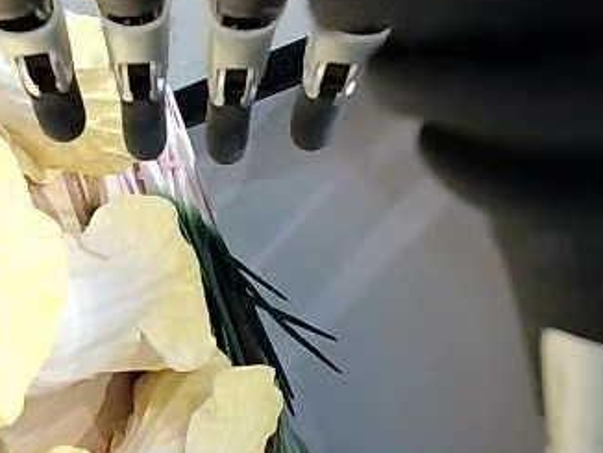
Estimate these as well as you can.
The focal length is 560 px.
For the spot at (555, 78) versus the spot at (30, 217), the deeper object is the spot at (30, 217).
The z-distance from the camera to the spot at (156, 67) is 0.150 m.
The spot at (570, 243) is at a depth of 0.069 m.
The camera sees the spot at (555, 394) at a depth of 0.082 m.
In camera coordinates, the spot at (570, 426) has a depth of 0.083 m.
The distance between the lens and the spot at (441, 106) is 0.069 m.
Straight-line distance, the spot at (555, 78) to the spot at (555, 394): 0.044 m.
